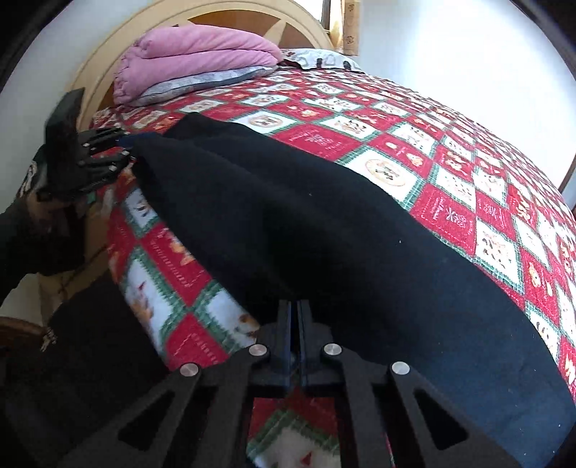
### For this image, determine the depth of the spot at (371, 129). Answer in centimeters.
31.1

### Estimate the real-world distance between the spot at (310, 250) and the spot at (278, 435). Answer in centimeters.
12.0

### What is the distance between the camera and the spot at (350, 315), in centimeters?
12.2

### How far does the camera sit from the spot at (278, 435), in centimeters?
9.8

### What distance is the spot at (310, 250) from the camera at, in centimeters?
13.5

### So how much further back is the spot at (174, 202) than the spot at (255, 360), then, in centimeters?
10.0

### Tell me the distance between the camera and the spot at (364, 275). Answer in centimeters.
12.4

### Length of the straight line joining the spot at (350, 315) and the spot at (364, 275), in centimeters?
2.5

